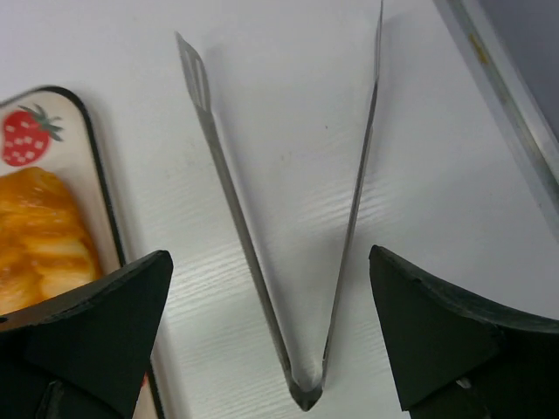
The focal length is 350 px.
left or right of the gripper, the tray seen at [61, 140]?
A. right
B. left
B
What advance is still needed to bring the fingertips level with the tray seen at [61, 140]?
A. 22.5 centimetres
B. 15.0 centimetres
B
